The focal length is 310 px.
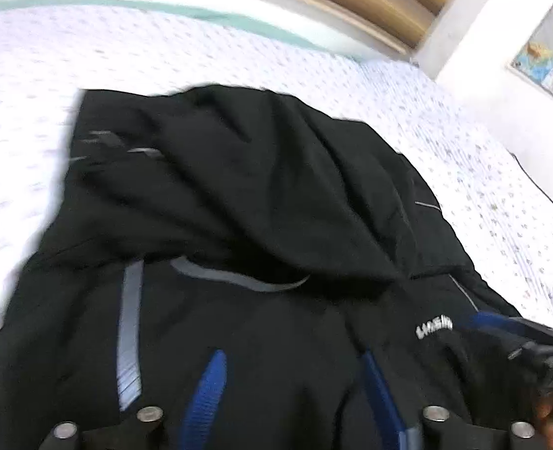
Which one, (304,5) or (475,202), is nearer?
(475,202)

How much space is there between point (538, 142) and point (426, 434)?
1.133m

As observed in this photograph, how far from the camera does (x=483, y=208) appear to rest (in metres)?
0.585

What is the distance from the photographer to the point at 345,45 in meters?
0.919

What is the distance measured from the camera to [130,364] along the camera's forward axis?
139 millimetres

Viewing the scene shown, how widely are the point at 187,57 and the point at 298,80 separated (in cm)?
27.1

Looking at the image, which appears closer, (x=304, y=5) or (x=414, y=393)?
(x=414, y=393)

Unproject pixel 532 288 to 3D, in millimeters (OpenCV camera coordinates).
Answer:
(528, 110, 459)

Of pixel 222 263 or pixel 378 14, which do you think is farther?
pixel 378 14

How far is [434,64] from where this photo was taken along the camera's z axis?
0.915 metres

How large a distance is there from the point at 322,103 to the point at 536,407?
25.06 inches

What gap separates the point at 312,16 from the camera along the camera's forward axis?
81.1 centimetres

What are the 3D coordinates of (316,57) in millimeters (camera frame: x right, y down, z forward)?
(110, -508, 817)

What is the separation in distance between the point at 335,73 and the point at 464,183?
468 millimetres

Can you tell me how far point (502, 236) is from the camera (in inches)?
21.12

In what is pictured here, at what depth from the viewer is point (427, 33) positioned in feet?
2.975

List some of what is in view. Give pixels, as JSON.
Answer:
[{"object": "large black hooded jacket", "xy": [252, 211]}]

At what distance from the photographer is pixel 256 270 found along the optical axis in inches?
8.98
